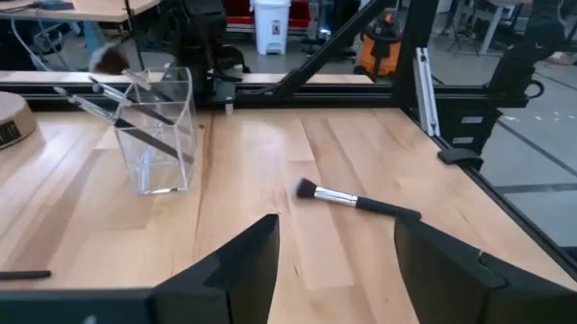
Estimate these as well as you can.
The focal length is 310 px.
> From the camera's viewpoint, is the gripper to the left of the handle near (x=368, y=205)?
yes
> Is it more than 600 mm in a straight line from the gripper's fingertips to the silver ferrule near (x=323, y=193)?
no
